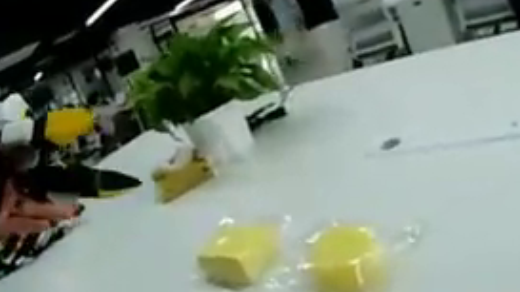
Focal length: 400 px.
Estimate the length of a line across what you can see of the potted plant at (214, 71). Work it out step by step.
Actual span ≈ 27.5 cm
Endpoints: (182, 127), (240, 26)
Span in the image = sqrt((240 - 182)^2 + (127 - 26)^2) = 116 px
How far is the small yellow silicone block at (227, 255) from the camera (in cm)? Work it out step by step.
Actual span ≈ 9.9 cm
Endpoints: (199, 255), (277, 255)
Span in the image = 277 - 199 = 78 px
Distance = focal length * actual span / span in the image = 400 * 9.9 / 78 = 50.8 cm
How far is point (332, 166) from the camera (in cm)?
68.2
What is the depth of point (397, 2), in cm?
312.3
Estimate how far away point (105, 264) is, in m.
0.69
